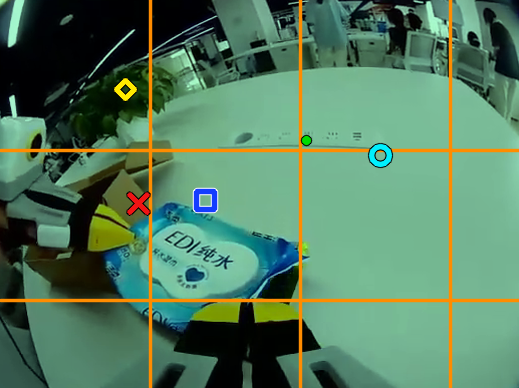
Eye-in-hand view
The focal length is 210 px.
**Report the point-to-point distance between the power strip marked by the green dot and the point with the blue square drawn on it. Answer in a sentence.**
Measured point to point, the power strip marked by the green dot and the point with the blue square drawn on it are 19.0 cm apart.

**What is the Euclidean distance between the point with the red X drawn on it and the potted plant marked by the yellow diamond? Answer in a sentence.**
The distance of the point with the red X drawn on it from the potted plant marked by the yellow diamond is about 40.2 cm.

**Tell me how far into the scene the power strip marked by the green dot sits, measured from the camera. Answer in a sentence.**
Looking through the camera, the power strip marked by the green dot is about 34.0 cm away.

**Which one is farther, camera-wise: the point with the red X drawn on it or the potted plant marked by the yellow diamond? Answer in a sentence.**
As for the point with the red X drawn on it and the potted plant marked by the yellow diamond, the farther away is the potted plant marked by the yellow diamond.

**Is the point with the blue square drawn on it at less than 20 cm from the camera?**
Nope.

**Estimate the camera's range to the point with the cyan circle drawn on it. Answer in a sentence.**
From the viewpoint of this photo, the point with the cyan circle drawn on it is 26.2 cm away.

